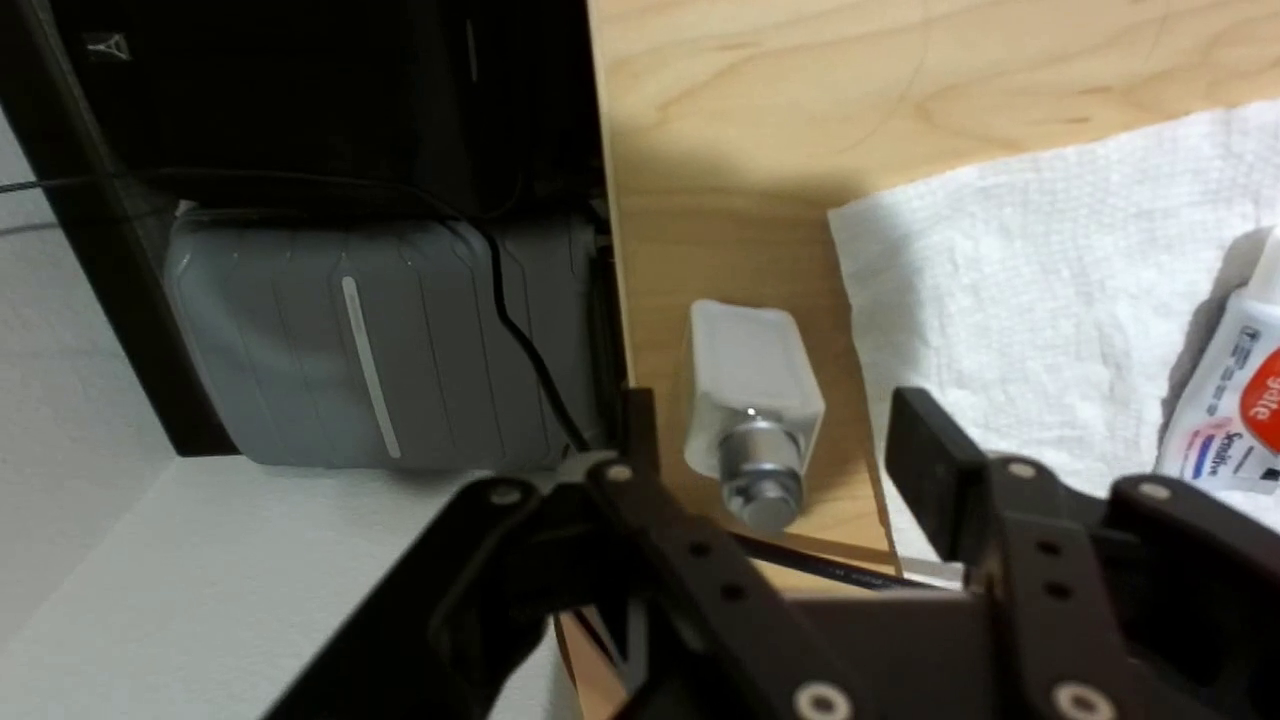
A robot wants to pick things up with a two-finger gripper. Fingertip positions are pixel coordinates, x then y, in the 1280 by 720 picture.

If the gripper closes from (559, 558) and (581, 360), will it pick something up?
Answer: No

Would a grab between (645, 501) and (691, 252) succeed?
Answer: No

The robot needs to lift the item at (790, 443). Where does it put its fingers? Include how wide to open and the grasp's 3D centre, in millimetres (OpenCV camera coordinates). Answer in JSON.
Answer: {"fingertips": [[723, 527], [774, 301]], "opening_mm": 69, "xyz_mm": [26, 16, 183]}

